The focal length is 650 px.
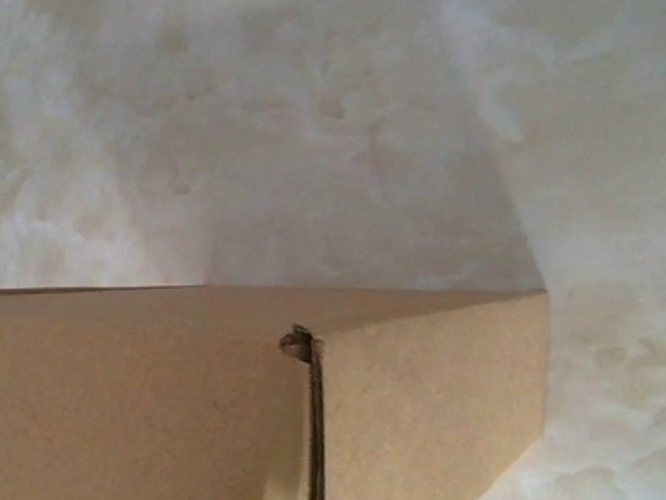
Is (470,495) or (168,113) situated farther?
(168,113)

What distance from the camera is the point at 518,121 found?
0.23m

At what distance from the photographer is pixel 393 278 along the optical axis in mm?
253

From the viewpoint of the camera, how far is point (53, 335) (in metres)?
0.13

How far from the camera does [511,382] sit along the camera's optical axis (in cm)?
19.3

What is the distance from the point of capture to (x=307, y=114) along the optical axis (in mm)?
273

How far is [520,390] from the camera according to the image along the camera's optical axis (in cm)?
19.9

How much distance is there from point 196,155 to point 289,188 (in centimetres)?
5.5

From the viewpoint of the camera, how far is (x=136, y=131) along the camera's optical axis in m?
0.32

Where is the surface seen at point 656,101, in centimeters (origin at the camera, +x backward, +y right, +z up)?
(-21.2, 9.8, 4.5)

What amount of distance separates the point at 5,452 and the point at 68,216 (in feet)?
0.80

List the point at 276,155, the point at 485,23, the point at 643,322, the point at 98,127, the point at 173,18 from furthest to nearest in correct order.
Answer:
the point at 98,127
the point at 173,18
the point at 276,155
the point at 485,23
the point at 643,322

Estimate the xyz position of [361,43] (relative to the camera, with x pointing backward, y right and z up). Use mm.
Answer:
(-261, 11, 80)

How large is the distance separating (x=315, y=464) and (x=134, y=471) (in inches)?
1.32

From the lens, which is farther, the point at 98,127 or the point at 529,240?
the point at 98,127

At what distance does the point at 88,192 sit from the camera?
0.34 meters

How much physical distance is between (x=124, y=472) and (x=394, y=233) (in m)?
0.16

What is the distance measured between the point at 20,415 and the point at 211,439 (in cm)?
5.2

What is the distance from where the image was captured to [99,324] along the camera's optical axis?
0.12 metres

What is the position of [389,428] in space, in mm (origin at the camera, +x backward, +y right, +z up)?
(-120, 10, -33)

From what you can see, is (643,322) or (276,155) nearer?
(643,322)

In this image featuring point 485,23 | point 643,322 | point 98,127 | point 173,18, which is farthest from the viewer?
point 98,127
